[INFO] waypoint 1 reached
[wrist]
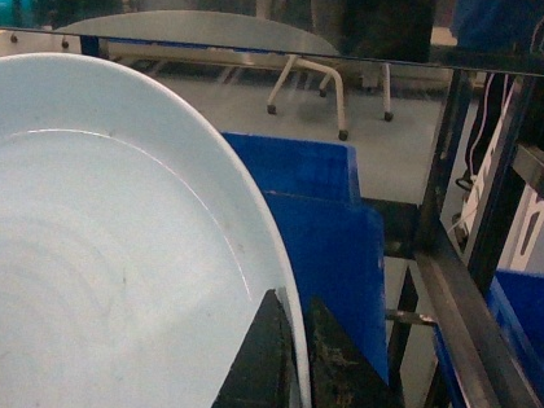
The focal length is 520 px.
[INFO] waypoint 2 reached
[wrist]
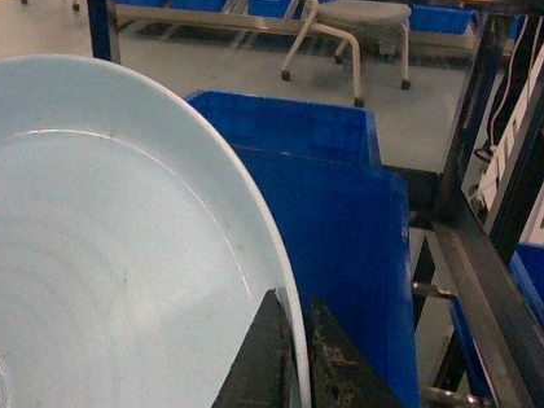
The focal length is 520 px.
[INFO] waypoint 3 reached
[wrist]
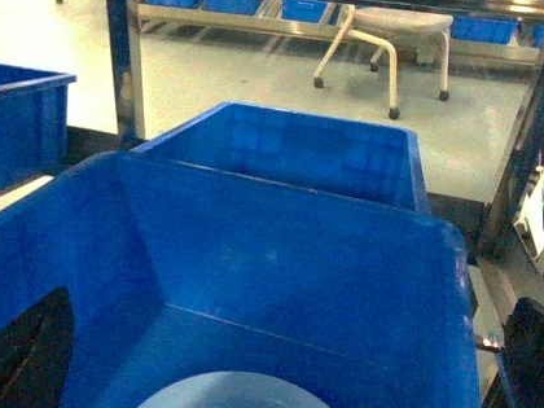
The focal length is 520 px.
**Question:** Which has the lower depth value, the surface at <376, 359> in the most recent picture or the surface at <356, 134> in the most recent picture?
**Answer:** the surface at <376, 359> in the most recent picture

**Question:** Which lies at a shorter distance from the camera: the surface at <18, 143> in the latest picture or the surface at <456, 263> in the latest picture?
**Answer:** the surface at <456, 263> in the latest picture

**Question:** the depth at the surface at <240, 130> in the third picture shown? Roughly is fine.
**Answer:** 91 cm

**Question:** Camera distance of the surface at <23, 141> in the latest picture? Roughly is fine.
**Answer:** 88 cm

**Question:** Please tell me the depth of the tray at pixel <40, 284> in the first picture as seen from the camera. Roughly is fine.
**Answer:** 13 cm

